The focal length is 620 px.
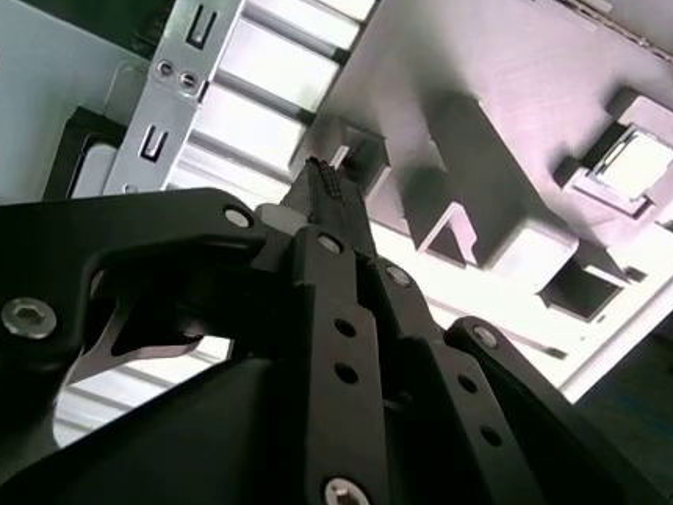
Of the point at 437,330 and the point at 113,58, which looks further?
the point at 113,58

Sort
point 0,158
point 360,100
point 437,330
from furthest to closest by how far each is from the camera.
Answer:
point 360,100 → point 0,158 → point 437,330

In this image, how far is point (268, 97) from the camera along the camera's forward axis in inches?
13.79

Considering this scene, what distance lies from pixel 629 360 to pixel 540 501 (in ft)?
5.763

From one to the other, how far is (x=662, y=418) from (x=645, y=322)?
1.559 m

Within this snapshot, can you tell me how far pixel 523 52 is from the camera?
339mm

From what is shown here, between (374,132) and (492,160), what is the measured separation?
9.0cm

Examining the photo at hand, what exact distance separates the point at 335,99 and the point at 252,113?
0.048 metres

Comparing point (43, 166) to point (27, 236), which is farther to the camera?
point (43, 166)

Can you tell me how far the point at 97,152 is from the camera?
0.594 feet

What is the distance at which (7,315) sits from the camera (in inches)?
2.82

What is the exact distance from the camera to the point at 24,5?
167 millimetres

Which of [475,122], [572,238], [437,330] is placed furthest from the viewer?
[475,122]

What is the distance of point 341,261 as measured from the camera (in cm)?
12.0

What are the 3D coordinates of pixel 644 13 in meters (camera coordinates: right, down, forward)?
(0.158, -0.124, 0.332)

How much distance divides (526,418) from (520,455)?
0.082 ft

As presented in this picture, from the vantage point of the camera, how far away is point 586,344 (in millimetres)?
469

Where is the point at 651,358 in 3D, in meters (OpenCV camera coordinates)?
(0.803, 0.272, 1.663)

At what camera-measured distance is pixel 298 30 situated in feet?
1.085

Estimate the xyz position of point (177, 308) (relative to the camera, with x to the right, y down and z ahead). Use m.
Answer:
(-0.029, 0.010, 0.111)

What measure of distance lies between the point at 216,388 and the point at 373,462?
0.075ft

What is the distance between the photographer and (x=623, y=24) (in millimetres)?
334

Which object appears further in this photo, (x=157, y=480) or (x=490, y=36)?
(x=490, y=36)
